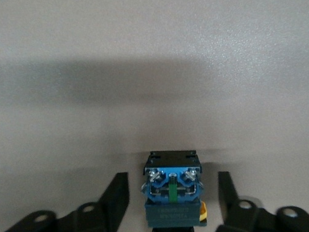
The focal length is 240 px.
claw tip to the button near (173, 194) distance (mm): 27
